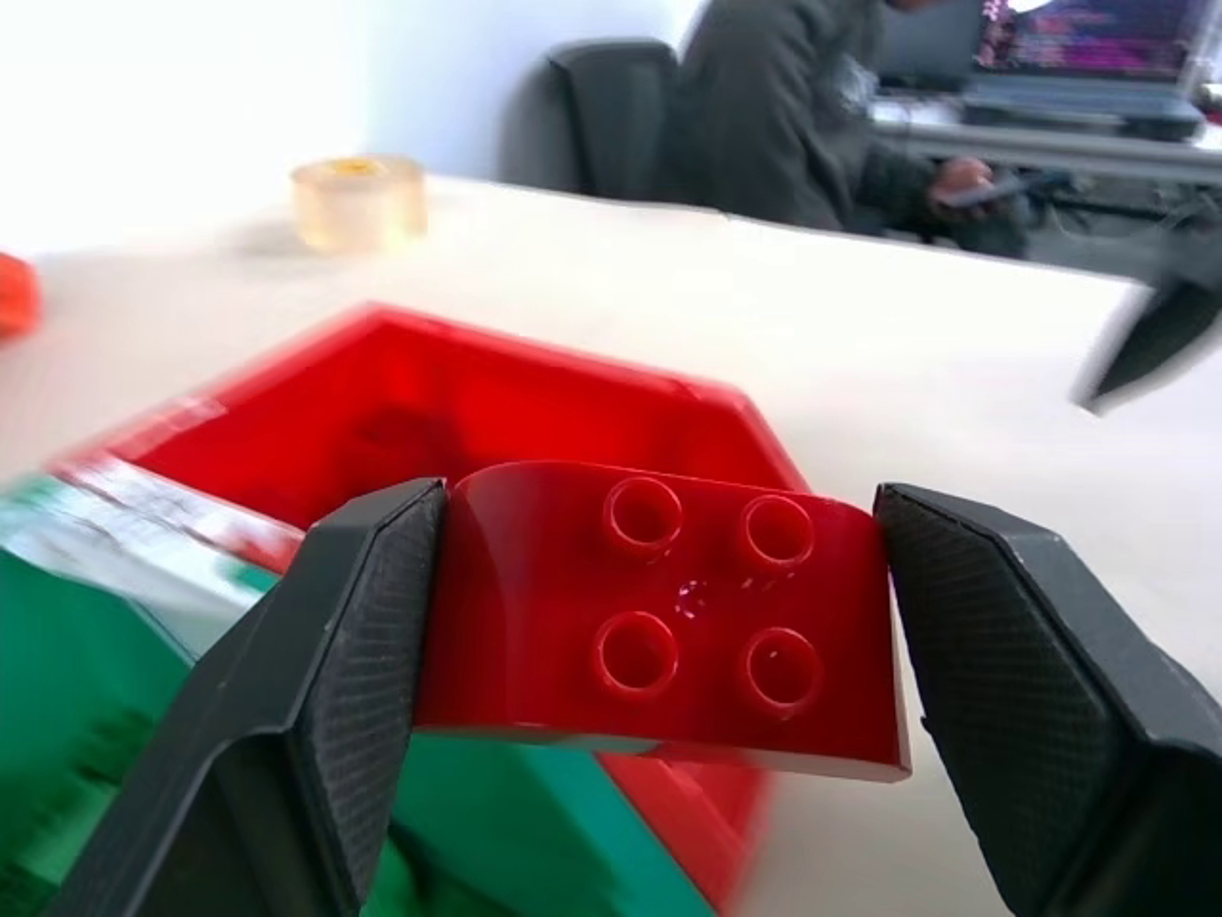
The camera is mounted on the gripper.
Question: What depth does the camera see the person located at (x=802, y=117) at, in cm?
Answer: 89.4 cm

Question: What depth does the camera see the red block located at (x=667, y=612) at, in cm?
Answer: 8.5 cm

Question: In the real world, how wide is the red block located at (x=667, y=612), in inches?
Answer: 1.2 in

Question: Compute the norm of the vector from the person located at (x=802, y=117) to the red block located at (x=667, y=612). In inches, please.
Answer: 37.2 in

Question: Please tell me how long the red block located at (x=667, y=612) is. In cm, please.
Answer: 5.5 cm

